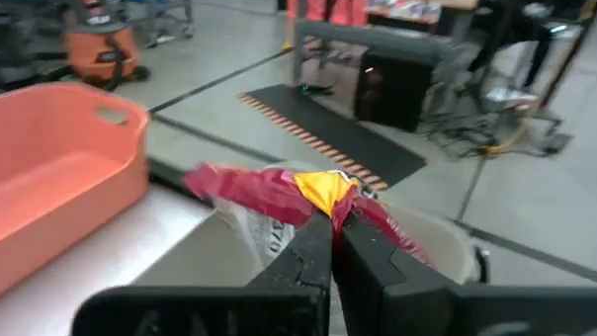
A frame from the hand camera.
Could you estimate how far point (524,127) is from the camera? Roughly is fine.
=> Approximately 233 cm
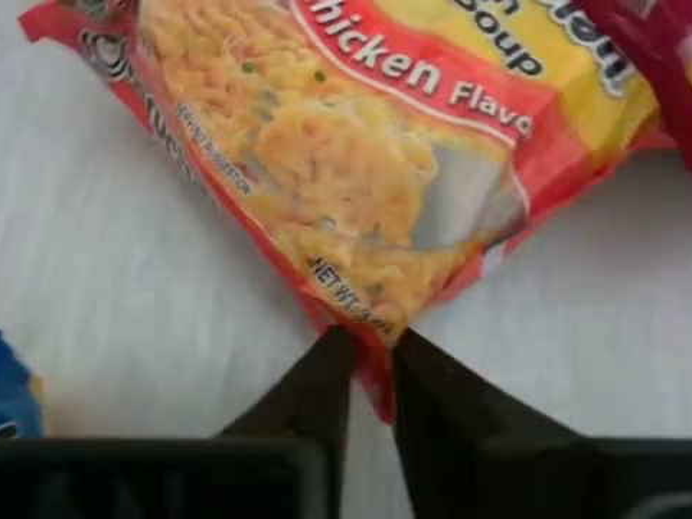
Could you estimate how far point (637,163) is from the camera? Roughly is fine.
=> Approximately 15 cm
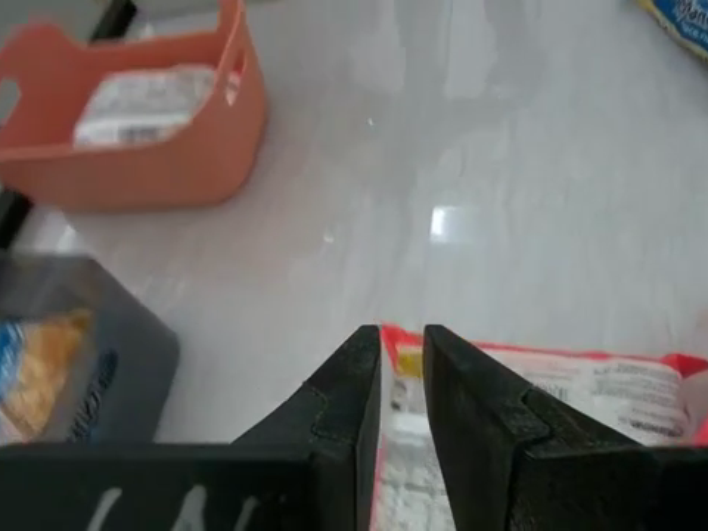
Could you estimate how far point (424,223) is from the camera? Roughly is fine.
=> Approximately 29 cm
